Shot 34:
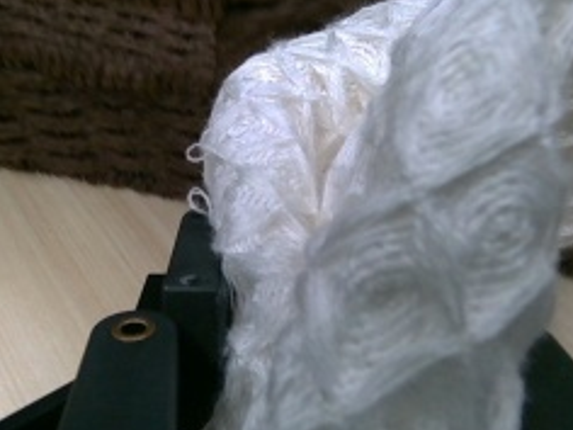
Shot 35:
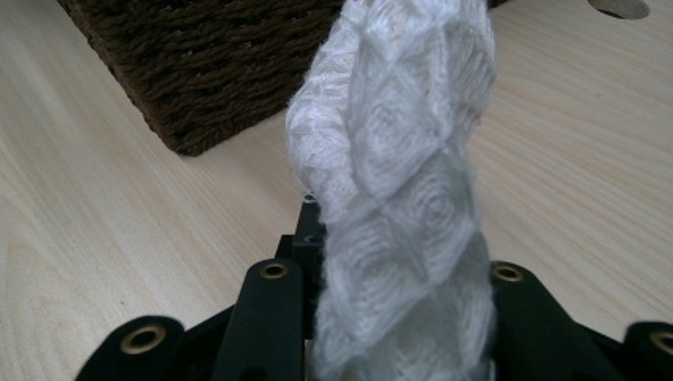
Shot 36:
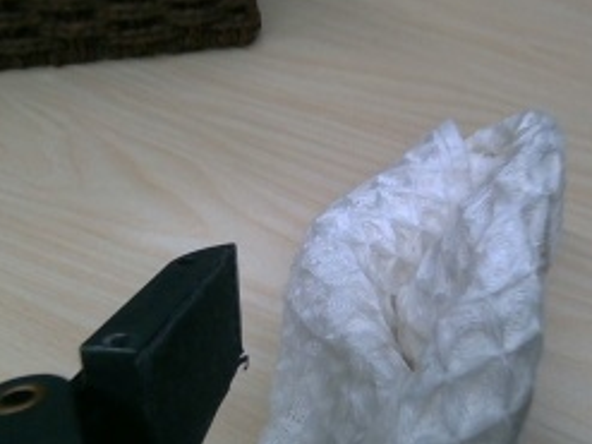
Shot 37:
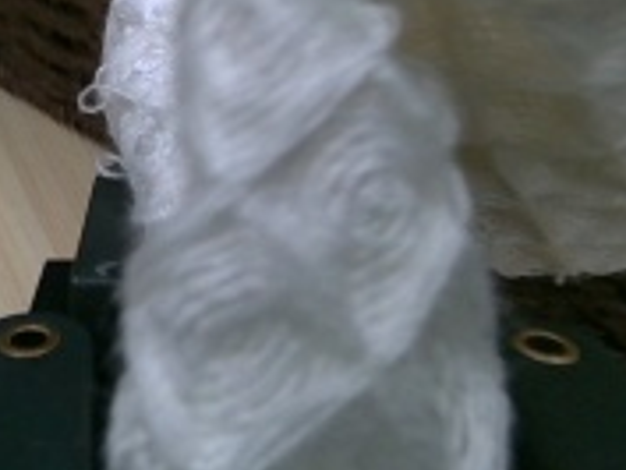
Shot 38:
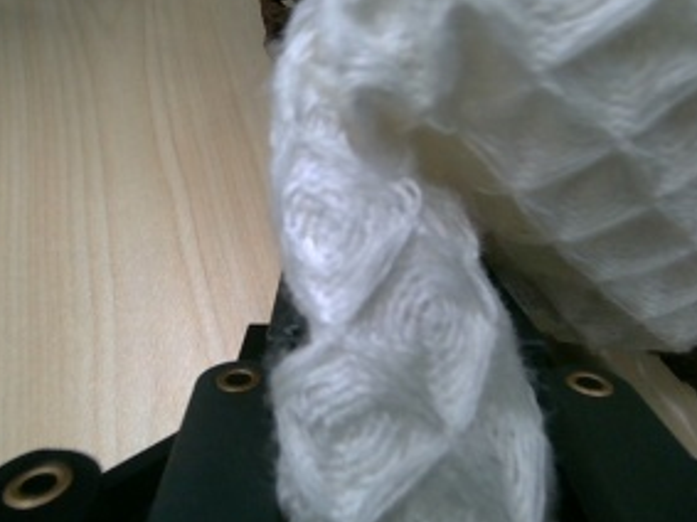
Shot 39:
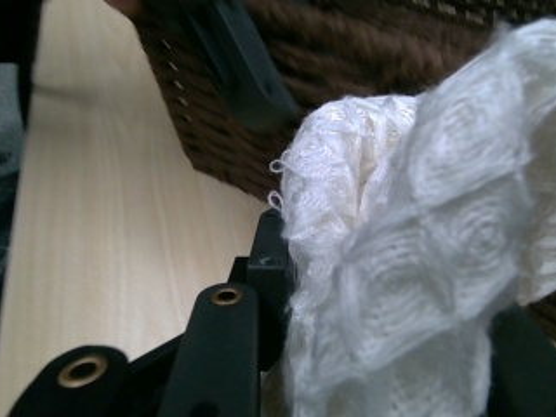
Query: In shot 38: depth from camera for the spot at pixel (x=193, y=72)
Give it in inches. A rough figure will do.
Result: 7
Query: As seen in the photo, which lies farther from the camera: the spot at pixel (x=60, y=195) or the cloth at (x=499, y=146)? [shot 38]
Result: spot at pixel (x=60, y=195)
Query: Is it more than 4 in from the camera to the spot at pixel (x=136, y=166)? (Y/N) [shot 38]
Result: Y
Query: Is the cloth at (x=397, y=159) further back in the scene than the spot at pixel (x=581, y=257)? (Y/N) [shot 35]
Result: N
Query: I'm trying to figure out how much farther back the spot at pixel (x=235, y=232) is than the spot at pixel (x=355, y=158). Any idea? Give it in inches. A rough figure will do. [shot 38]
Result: 3
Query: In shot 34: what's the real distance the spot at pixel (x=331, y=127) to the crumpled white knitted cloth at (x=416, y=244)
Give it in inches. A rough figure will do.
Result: 1
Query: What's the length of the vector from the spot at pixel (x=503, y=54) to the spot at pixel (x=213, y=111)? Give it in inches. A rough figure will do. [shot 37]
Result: 1
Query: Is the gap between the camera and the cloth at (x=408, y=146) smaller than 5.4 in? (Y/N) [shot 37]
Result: Y
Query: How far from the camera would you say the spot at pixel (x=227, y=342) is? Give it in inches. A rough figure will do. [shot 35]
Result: 2
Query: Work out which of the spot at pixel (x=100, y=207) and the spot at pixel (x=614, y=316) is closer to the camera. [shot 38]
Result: spot at pixel (x=614, y=316)
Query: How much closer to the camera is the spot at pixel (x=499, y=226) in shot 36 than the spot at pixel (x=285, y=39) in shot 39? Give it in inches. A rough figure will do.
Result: 1
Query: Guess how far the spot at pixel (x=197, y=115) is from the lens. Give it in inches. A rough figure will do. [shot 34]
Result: 6
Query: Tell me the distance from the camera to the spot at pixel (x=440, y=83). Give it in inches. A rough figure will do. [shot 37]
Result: 3
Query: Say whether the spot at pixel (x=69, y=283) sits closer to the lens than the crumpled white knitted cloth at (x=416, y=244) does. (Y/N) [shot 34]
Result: N
